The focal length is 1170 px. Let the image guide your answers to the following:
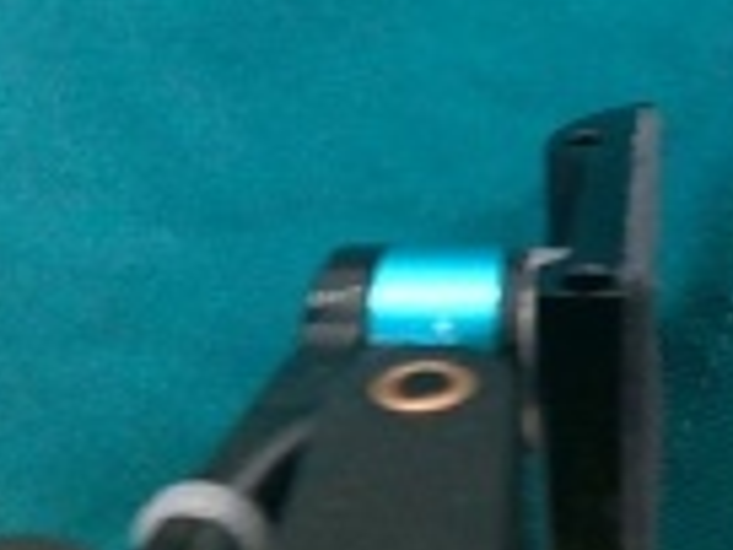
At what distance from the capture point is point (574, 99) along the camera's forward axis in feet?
0.350

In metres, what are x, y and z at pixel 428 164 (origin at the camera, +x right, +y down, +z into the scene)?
(0.006, -0.010, 0.108)

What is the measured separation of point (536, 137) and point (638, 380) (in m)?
0.039

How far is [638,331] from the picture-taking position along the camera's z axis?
0.071 m

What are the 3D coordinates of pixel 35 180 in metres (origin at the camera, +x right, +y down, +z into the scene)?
(-0.028, -0.009, 0.113)

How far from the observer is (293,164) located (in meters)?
0.111

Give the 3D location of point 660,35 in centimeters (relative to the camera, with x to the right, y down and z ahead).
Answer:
(2.7, -2.3, 10.7)

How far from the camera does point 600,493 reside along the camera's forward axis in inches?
2.96

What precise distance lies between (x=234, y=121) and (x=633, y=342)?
5.4cm

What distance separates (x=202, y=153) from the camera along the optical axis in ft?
0.368

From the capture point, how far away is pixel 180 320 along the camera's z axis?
0.106m

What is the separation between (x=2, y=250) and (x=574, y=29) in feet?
0.176

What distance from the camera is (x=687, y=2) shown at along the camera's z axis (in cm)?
10.8

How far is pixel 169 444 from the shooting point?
102mm

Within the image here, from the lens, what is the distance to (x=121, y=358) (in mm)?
105
